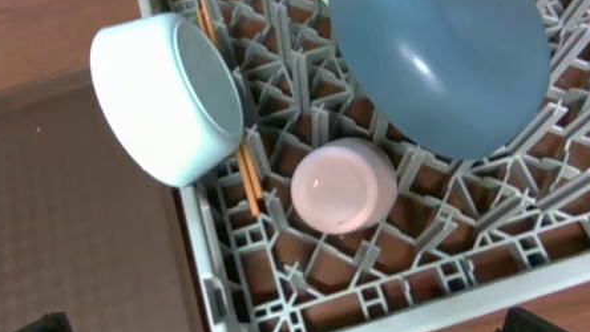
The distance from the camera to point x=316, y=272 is 14.0 inches.
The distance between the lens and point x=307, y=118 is 16.2 inches.
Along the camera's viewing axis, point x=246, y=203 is 14.8 inches out.
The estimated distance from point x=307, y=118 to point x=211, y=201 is 4.7 inches.
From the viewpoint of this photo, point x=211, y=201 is 14.6 inches away.
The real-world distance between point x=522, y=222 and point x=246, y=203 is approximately 9.1 inches.
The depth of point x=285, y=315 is 13.3 inches.
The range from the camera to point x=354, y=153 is 11.3 inches.
